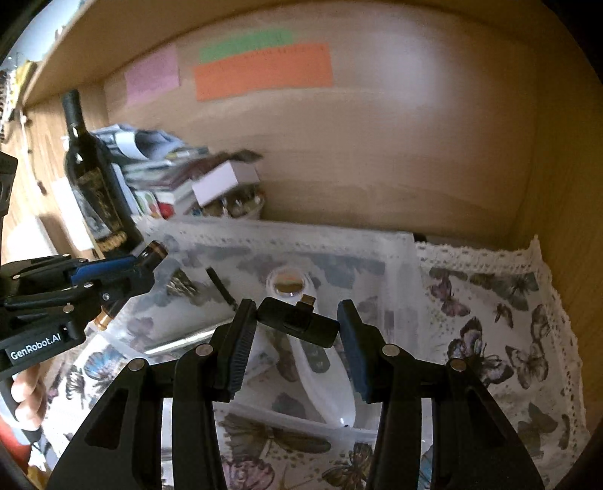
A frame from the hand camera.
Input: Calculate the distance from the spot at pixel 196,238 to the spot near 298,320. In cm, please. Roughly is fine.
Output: 23 cm.
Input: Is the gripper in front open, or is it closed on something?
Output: Closed on a small black object.
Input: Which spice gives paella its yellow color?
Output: Saffron.
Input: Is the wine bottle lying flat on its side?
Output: No, the bottle is standing upright, leaning slightly.
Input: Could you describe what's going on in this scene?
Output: A black gripper holds a small dark object above a clear plastic bin containing a white handheld item and a few other things. The bin sits on a lace-edged cloth printed with butterflies, against a curved wooden backdrop with colored paper notes stuck to it. A dark bottle and a pile of papers and boxes stand at the back left, and part of another gripper shows at the left edge.
